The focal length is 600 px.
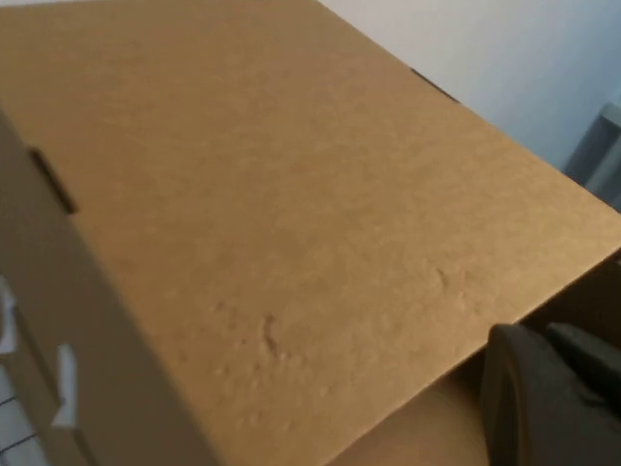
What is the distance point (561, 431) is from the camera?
7.9 centimetres

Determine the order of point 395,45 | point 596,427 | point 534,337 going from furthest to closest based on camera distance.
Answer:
1. point 395,45
2. point 534,337
3. point 596,427

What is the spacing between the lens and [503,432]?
103 mm

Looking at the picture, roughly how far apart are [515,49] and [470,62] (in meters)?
0.095

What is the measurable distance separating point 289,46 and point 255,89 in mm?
60

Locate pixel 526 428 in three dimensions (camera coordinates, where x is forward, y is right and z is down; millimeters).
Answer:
(80, 29, 26)

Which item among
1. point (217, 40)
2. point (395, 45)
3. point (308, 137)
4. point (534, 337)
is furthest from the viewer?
point (395, 45)

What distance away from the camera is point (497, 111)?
2.991 ft

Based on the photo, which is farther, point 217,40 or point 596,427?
point 217,40

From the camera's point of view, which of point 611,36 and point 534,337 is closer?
point 534,337

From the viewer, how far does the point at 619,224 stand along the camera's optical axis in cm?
31.8

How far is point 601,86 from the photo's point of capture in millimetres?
1110

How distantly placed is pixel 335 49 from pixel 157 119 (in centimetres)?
14.5

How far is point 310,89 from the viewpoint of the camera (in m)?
0.348

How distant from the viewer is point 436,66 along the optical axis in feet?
2.391

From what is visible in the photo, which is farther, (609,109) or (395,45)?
(609,109)

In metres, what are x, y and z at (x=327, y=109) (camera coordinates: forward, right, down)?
(0.337, 0.010, -0.069)

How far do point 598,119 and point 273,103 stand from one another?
105.1 cm

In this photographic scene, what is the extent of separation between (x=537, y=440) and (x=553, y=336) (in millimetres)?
36

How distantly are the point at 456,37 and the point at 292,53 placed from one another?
0.403m

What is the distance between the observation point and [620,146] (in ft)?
3.996

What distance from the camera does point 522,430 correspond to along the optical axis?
82 millimetres

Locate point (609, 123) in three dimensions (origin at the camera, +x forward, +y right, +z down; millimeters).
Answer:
(1208, 593, -218)
